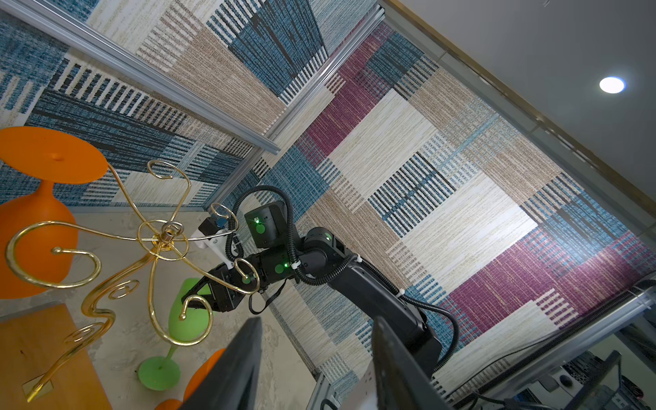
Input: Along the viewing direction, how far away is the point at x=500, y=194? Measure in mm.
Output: 655 mm
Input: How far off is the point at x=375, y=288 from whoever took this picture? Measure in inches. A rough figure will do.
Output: 15 in
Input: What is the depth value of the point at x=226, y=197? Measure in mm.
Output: 965 mm
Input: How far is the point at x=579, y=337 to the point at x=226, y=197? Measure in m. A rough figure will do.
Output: 1.16 m
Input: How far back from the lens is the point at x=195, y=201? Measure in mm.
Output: 903 mm
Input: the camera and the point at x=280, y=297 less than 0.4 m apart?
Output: no
